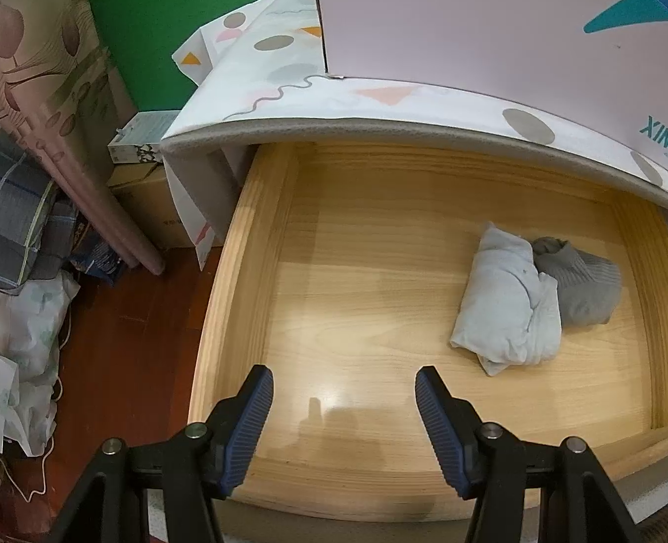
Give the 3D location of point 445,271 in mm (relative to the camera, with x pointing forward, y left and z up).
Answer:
(245, -94, 1)

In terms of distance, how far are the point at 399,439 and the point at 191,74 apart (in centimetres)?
51.0

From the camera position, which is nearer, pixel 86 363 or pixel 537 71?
pixel 537 71

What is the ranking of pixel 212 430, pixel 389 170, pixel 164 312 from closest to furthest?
pixel 212 430
pixel 389 170
pixel 164 312

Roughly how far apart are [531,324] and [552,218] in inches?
6.12

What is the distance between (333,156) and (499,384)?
10.20 inches

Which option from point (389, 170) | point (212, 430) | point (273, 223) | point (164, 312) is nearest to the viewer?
point (212, 430)

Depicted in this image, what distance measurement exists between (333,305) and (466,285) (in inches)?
4.43

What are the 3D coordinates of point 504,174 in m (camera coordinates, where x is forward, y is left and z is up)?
(0.280, -0.183, 0.107)

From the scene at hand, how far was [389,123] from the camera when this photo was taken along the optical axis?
0.423 ft

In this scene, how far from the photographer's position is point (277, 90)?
0.148 metres

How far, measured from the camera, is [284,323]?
234 mm

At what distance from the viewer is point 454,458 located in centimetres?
6.2

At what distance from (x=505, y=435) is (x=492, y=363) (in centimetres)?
15.2

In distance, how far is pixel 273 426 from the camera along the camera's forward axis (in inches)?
7.82

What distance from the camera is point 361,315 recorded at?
233 mm

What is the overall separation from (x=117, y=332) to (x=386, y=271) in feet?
2.217

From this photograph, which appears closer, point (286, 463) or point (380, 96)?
point (380, 96)

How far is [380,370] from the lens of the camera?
213 millimetres

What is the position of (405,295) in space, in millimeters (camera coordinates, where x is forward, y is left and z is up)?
(238, -57, -19)

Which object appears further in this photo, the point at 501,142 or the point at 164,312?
the point at 164,312

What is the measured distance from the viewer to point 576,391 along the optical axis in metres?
0.184

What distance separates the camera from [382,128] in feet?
0.428
